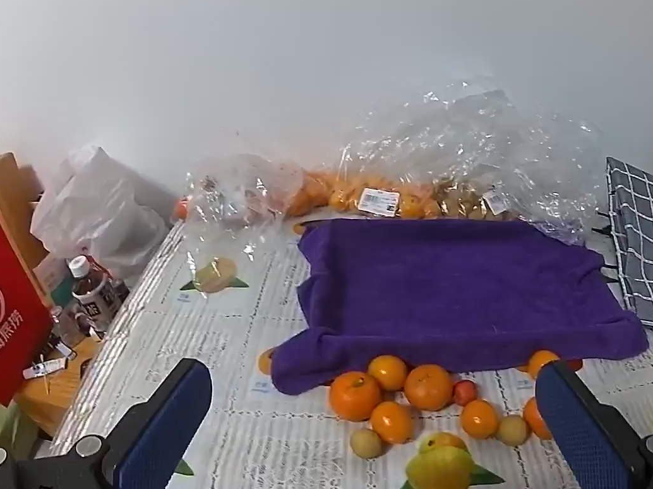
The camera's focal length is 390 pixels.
Question: Is the small orange located at (428, 387) more than 0.02m wide from edge to edge?
A) Yes
B) No
Answer: A)

Question: For a robot that picked up the purple towel located at (463, 296), which way would it carry it to reach the small yellow-brown round fruit located at (365, 441), left or right in the frame?
A) right
B) left
Answer: B)

Question: When the small yellow-brown round fruit located at (365, 441) is moved over to the purple towel located at (463, 296), does it end up farther from the camera or closer to it?
A) farther
B) closer
Answer: A)

Question: Along the camera's axes, how far is it from the small yellow-brown round fruit located at (365, 441) to the small orange located at (428, 387) in each of left/right, up/down and forward/back?
A) 0.052m to the left, 0.033m down, 0.033m forward
B) 0.052m to the right, 0.033m down, 0.033m forward
C) 0.052m to the left, 0.033m up, 0.033m forward
D) 0.052m to the right, 0.033m up, 0.033m forward
Answer: D)

Question: Direction in the image for moving the purple towel located at (463, 296) to the small orange located at (428, 387)? Choose up or down.
A) up
B) down
Answer: B)

